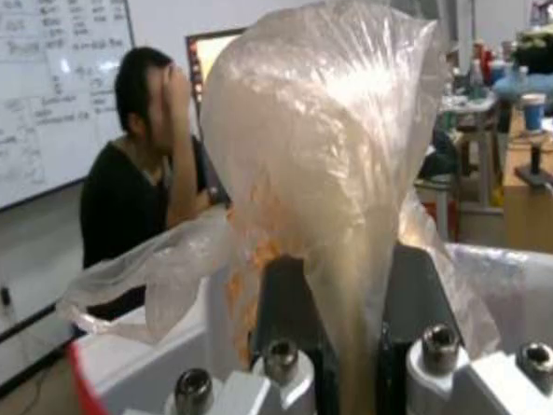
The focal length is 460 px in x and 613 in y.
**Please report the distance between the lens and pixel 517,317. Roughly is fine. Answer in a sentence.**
That's 0.3 meters.

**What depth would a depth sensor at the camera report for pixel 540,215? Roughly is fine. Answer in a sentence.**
I'd estimate 1.3 meters.

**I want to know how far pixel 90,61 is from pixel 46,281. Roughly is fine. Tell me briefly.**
Approximately 1.0 meters.

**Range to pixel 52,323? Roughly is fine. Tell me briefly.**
Estimated at 2.7 meters.

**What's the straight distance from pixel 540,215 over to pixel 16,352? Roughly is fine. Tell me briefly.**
Estimated: 2.6 meters.

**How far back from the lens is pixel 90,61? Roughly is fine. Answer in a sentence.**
Its depth is about 2.6 meters.

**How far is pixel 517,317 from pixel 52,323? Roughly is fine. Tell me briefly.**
About 2.8 meters, straight-line.

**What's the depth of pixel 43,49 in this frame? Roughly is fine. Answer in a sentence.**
It's 2.4 meters away.

